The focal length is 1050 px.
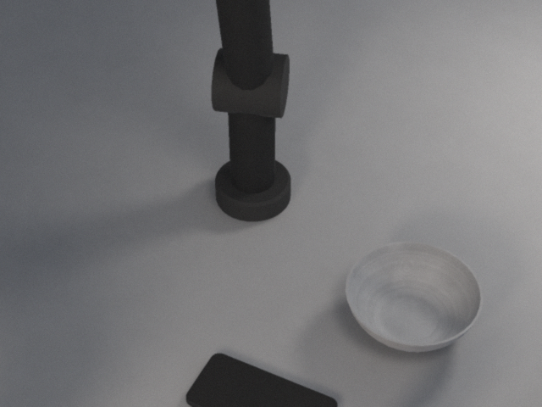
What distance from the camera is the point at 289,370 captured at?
3.984 ft

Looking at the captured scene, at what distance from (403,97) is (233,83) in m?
0.41

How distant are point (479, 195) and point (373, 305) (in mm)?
258

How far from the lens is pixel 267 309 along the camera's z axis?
4.196 feet

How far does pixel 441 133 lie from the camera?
4.967 ft

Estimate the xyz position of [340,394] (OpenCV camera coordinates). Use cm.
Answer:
(7.9, 21.7, 118.9)

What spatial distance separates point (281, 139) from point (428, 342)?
1.340 feet

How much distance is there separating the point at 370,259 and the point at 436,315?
105 millimetres

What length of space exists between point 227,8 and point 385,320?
41.9 cm

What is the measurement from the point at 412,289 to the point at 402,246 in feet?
0.18

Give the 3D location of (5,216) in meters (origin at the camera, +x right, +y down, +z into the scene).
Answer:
(-0.351, 0.017, 1.394)

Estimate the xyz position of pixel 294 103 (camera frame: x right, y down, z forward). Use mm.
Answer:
(35, -150, 1564)

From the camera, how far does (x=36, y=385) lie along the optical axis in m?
1.20

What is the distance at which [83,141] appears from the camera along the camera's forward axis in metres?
1.50

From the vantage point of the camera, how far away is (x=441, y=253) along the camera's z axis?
1278 millimetres

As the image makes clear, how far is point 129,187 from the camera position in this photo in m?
1.43

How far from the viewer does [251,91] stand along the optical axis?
124.8cm

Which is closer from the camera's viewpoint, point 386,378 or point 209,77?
point 386,378

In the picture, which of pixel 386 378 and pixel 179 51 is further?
pixel 179 51

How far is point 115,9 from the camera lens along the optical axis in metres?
1.74
